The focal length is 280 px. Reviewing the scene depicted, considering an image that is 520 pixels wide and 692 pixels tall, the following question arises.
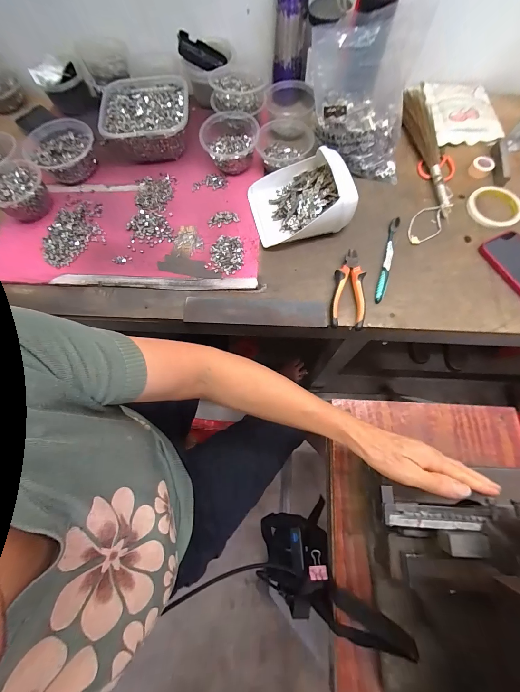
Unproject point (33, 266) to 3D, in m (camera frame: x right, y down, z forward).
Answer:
(-0.427, -0.151, 0.526)

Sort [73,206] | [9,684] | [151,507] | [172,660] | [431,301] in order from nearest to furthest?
[9,684], [151,507], [431,301], [73,206], [172,660]

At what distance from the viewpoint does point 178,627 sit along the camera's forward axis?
950 millimetres

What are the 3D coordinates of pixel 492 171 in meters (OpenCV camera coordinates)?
(0.469, -0.352, 0.564)

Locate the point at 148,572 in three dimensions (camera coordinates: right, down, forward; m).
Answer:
(-0.110, 0.224, 0.276)

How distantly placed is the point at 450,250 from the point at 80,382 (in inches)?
24.40

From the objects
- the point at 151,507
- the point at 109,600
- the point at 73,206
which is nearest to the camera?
the point at 109,600

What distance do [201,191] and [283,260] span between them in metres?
0.228

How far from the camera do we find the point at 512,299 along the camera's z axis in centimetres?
48.2

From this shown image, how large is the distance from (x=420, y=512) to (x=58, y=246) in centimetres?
70.8

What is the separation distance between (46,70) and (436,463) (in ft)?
3.267

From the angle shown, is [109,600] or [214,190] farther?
[214,190]

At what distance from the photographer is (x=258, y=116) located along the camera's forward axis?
0.574 meters

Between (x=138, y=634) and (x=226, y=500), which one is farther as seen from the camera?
(x=226, y=500)

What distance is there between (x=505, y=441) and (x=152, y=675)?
4.103 feet

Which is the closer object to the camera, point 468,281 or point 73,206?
point 468,281

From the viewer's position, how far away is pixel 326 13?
20.67 inches

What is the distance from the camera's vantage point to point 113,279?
0.513 m

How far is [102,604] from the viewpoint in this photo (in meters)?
0.229

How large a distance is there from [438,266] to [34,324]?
0.603 m

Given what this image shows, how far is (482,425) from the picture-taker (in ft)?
1.498

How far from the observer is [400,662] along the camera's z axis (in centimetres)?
34.4

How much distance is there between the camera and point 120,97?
58.1 centimetres
